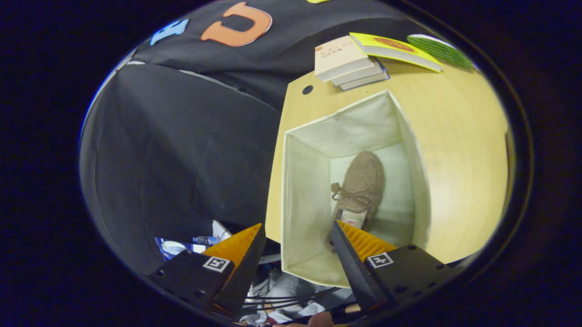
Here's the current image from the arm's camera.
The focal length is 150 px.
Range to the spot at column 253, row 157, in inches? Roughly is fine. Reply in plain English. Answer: The spot at column 253, row 157 appears at a camera distance of 36 inches.
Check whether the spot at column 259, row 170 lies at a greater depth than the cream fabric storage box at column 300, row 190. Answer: Yes
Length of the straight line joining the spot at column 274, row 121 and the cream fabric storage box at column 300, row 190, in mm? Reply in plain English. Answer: Straight-line distance, the spot at column 274, row 121 to the cream fabric storage box at column 300, row 190: 818 millimeters.
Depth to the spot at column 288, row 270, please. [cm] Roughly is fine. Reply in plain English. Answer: Along the camera's viewing axis, the spot at column 288, row 270 is 18 centimeters out.
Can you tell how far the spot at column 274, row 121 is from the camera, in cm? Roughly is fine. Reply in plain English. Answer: The spot at column 274, row 121 has a depth from the camera of 96 centimeters.
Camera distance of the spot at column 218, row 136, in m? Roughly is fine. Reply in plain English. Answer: The range from the camera to the spot at column 218, row 136 is 0.73 meters.
